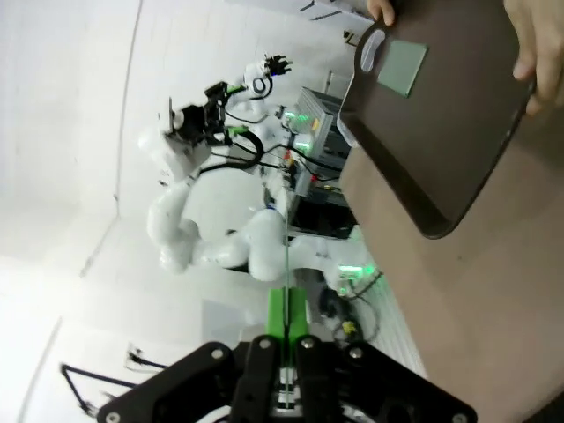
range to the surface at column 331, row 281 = 1085 millimetres.
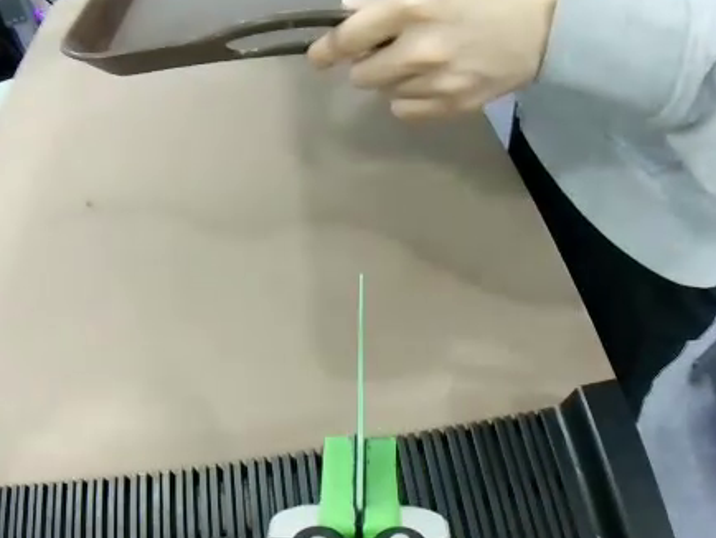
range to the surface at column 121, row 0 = 392 millimetres.
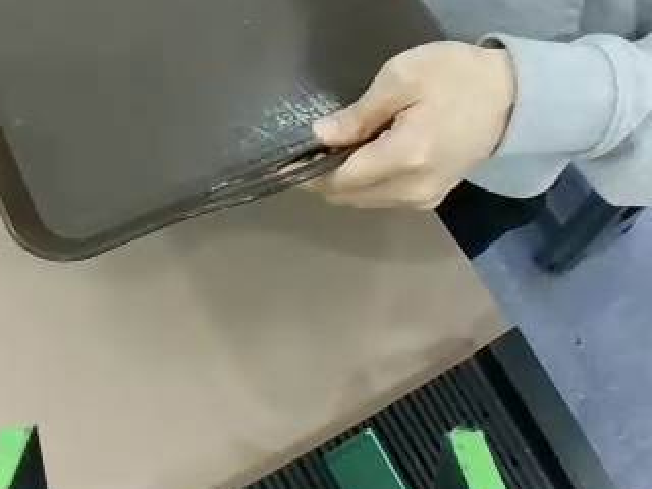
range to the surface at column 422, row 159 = 374 millimetres.
